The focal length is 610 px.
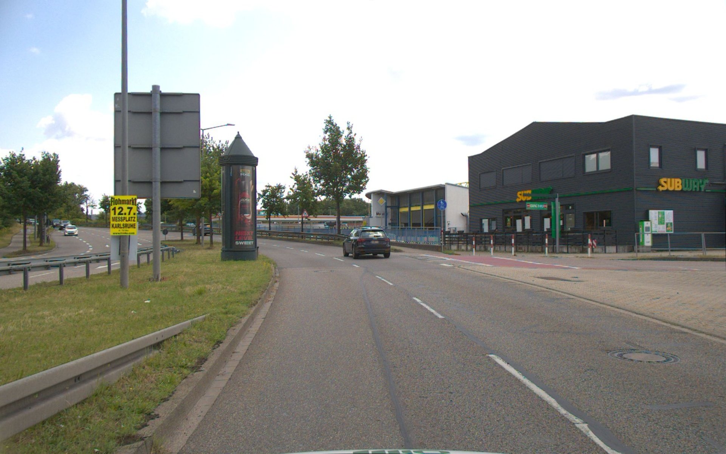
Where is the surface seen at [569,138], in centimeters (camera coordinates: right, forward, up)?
(1291, 3930, 520)

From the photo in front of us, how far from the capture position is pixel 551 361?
707cm

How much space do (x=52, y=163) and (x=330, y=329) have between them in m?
62.3

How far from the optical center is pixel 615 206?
35.2 metres

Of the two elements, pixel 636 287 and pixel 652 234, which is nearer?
pixel 636 287

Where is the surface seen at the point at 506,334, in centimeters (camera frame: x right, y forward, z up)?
(199, 880, -153)

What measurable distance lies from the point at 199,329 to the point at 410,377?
3.21 meters

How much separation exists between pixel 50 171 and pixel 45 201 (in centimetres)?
243

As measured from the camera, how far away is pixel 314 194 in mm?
61745

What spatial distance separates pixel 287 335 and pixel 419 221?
67956 mm

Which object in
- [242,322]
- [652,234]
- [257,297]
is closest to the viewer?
[242,322]

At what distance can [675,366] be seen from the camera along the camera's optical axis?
6668 millimetres

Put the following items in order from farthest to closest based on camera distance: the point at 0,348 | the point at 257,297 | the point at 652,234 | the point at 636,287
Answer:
the point at 652,234 → the point at 636,287 → the point at 257,297 → the point at 0,348

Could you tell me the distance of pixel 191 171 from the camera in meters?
18.4

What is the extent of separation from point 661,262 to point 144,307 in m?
21.1

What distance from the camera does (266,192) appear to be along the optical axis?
7305 centimetres

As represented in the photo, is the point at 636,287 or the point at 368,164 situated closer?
the point at 636,287

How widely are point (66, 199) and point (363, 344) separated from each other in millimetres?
62037

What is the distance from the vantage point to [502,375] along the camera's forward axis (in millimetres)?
6389

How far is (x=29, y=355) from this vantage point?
23.9 feet

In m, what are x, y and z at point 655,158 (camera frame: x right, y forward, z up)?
(16.52, 35.15, 3.54)

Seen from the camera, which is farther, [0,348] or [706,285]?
[706,285]

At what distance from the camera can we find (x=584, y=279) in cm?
1746
